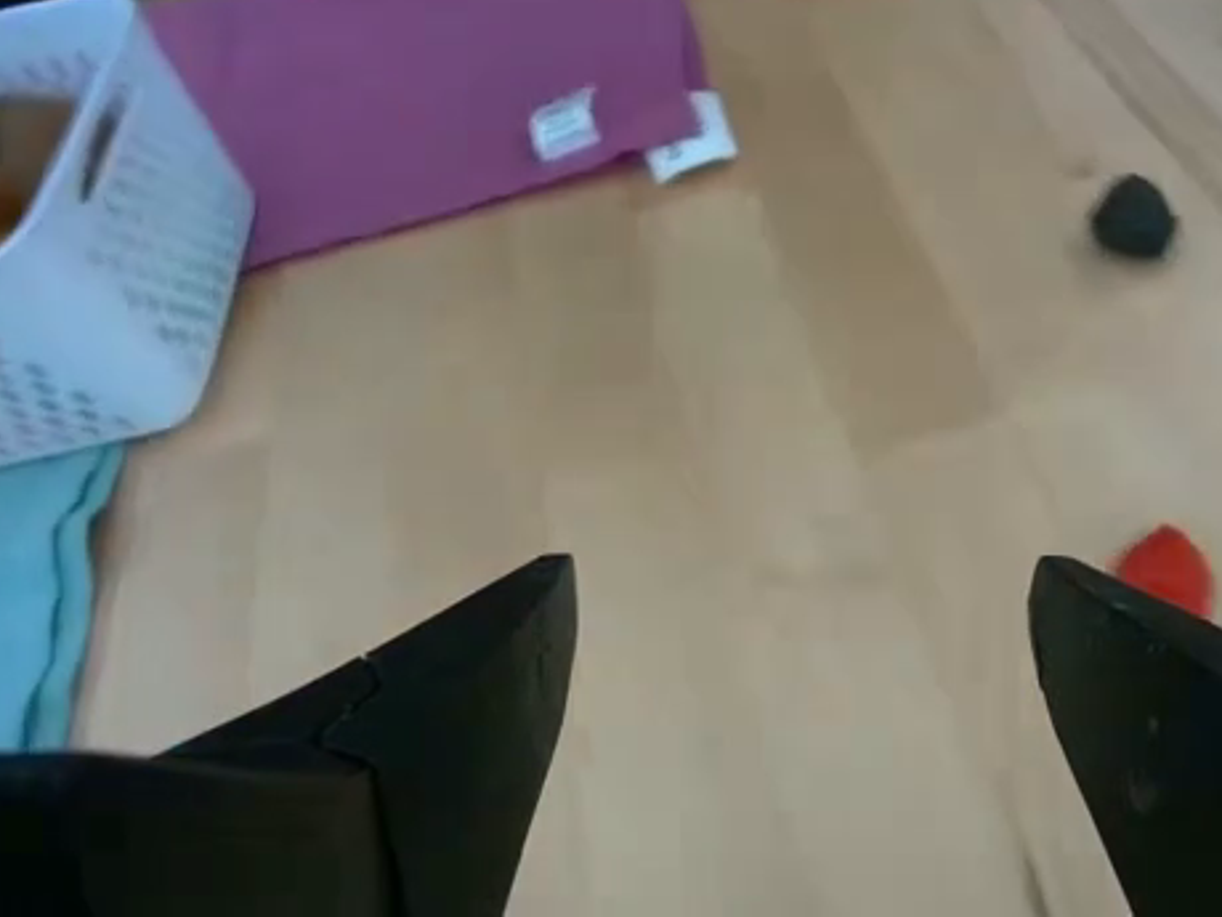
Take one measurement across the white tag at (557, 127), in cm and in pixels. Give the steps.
Physical size ≈ 2.8 cm
Edges: (529, 137), (594, 116)
Apparent size = √((594 - 529)² + (137 - 116)²) = 68 px
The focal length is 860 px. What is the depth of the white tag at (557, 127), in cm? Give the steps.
Depth = focal length × physical size / apparent size = 860 × 2.8 / 68 = 35.4 cm
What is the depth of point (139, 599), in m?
0.264
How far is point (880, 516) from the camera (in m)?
0.240
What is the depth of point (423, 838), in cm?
6.6
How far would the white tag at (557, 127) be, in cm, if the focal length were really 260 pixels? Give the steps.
Depth = focal length × physical size / apparent size = 260 × 2.8 / 68 = 10.7 cm
